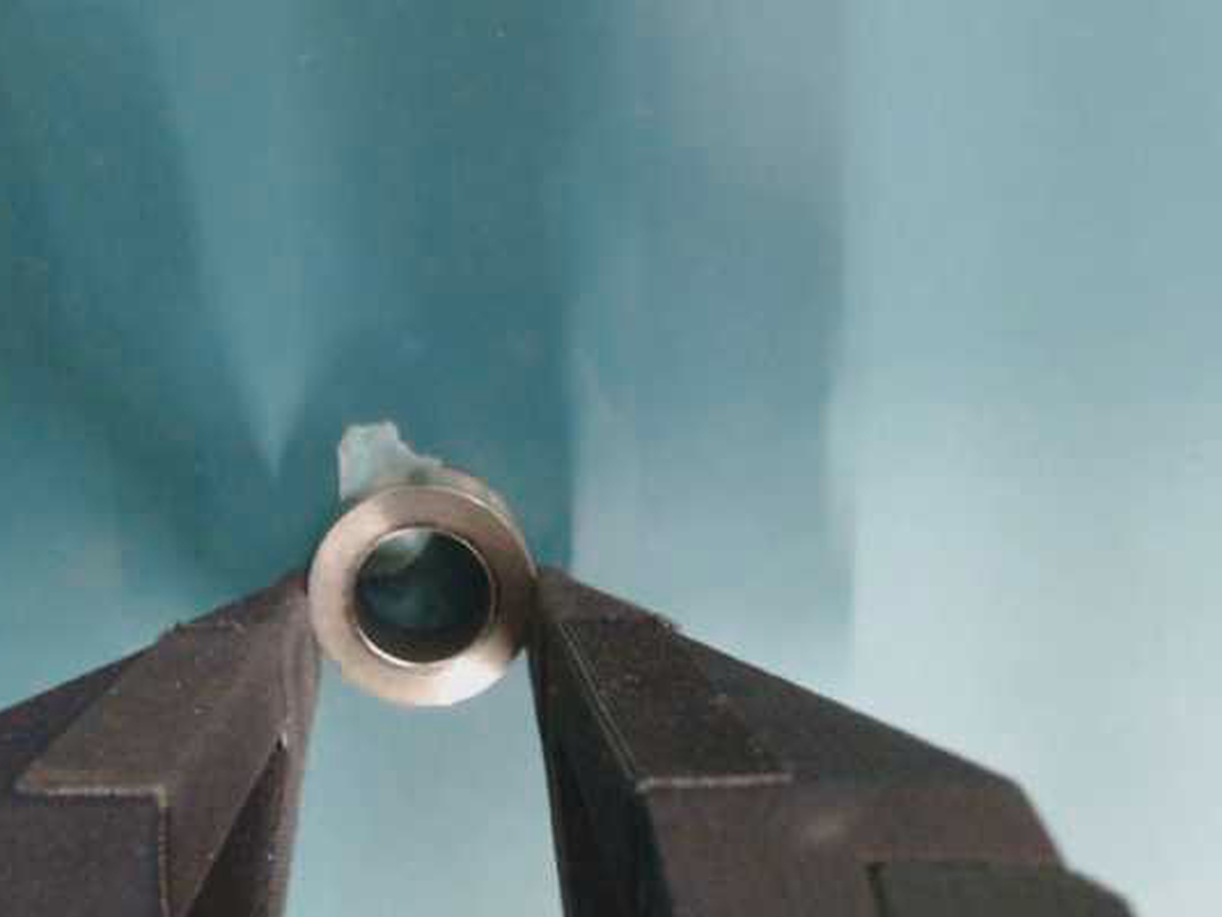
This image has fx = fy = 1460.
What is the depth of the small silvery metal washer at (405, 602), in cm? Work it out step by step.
Real span ≈ 2.4 cm
Edges: (321, 644), (524, 543)
Apparent span = √((524 − 321)² + (644 − 543)²) = 227 px
Depth = focal length × real span ÷ apparent span = 1460 × 2.4 ÷ 227 = 15.4 cm
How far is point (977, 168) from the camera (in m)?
0.13
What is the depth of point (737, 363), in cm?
13.6
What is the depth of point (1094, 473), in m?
0.14
